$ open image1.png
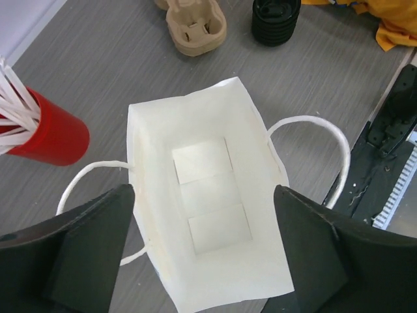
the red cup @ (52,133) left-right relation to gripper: left
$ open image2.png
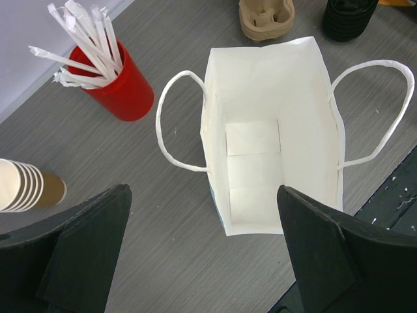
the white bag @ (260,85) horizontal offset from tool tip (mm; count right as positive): +78
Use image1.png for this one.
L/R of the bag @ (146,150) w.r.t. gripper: left
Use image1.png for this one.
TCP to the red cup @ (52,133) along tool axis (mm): 205
